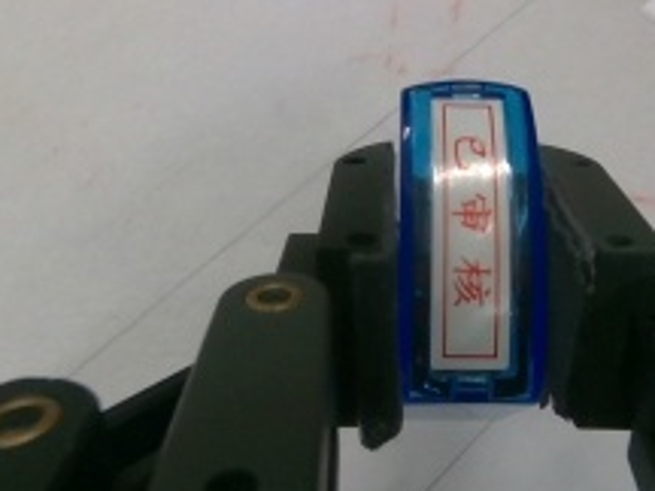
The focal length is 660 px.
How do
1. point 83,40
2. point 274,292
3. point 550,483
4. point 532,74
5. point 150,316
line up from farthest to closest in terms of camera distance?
point 83,40 > point 532,74 > point 150,316 > point 550,483 > point 274,292

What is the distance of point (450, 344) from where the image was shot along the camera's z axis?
99mm

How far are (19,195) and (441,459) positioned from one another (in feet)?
0.505

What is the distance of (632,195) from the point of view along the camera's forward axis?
195 millimetres

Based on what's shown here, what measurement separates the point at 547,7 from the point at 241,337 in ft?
0.668

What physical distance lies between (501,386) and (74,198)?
16.4cm

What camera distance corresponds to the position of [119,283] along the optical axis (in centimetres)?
20.4

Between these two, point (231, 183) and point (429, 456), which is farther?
point (231, 183)

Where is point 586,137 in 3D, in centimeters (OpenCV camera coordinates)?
(8.4, -3.5, 20.6)

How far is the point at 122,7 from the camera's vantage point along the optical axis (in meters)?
0.252

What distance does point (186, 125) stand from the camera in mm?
226

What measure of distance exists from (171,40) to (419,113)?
15.9 centimetres

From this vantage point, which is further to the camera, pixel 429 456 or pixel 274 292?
pixel 429 456

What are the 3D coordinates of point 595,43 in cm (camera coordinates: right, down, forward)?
(9.4, -7.1, 22.1)

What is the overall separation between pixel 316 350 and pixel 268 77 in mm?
175

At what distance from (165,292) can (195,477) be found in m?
0.150

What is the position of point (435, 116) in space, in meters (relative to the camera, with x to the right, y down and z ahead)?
(0.018, -0.021, 0.108)

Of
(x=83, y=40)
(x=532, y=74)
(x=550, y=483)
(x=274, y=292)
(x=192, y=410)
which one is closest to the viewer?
(x=192, y=410)

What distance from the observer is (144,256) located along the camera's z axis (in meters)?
0.207

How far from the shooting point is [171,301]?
0.655ft

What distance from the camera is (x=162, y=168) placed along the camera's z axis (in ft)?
0.722

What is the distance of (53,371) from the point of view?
0.639ft
